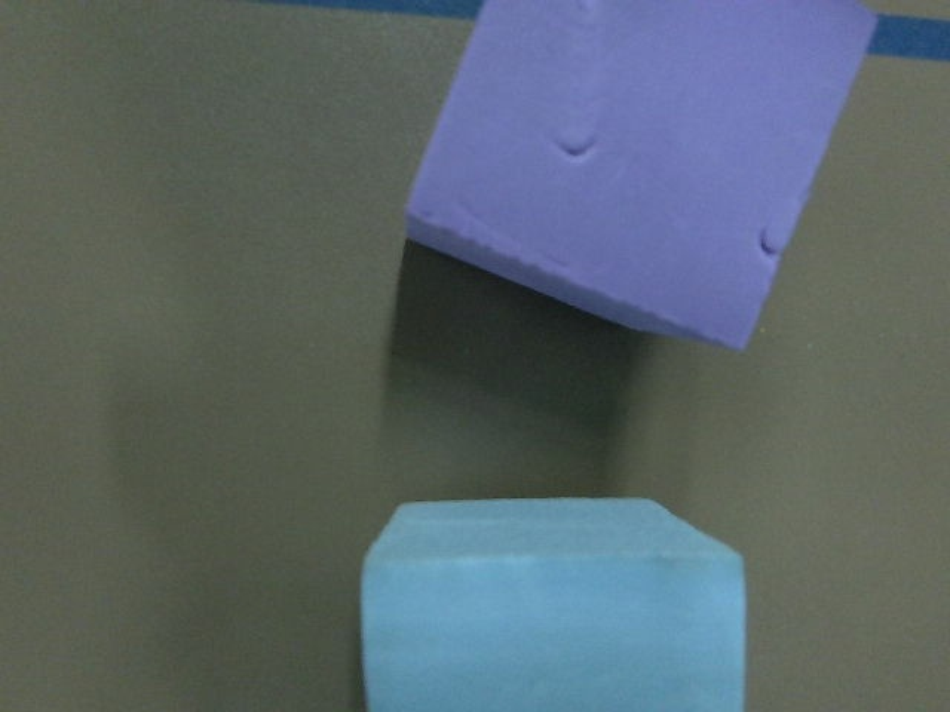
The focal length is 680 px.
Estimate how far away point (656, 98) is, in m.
0.11
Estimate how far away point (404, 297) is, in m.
0.17
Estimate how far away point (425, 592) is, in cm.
10.9
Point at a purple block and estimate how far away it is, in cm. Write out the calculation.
Position in the image: (625, 152)
Endpoints: (465, 55), (808, 189)
Size in pixels = √((808 − 465)² + (189 − 55)²) = 368 px
Real size ≈ 6.0 cm
Distance = focal length × real size / size in pixels = 680 × 6.0 / 368 = 11.1 cm
